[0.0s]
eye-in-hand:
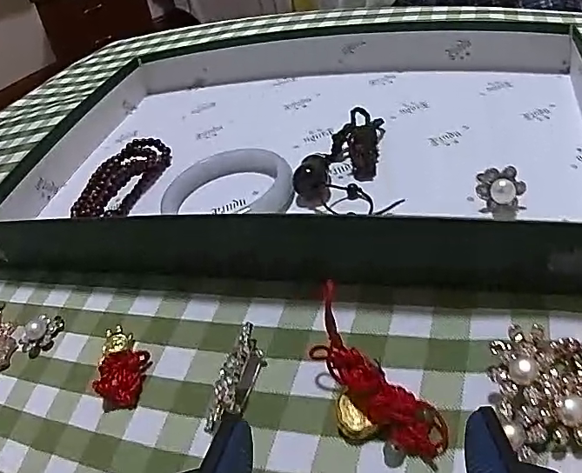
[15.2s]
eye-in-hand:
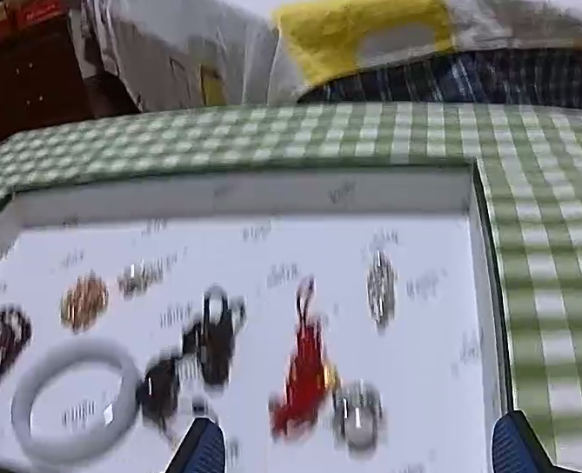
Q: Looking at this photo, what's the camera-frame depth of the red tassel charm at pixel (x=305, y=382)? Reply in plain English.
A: About 21.2 centimeters from the camera.
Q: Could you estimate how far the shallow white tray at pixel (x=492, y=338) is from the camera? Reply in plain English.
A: Depth: 19.5 centimeters.
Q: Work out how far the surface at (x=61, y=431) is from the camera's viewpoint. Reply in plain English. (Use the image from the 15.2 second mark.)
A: Somewhere near 22.0 centimeters.
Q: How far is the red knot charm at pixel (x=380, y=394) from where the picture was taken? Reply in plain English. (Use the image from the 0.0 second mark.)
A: Approximately 15.6 centimeters.
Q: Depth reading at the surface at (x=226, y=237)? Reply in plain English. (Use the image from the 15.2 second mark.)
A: Looks like 32.4 centimeters.
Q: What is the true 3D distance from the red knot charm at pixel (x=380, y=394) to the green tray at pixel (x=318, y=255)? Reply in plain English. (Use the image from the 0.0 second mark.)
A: Around 6.5 centimeters.
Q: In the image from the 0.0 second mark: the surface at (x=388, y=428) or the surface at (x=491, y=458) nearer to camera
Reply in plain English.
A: Closer: the surface at (x=491, y=458)
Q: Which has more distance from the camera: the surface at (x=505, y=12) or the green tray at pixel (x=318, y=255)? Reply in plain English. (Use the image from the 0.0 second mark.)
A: The surface at (x=505, y=12) is deeper.
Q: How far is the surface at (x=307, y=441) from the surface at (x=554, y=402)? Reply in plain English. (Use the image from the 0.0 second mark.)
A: 7.9 centimeters
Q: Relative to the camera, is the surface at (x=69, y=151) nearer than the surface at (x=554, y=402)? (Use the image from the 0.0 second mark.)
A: Nope
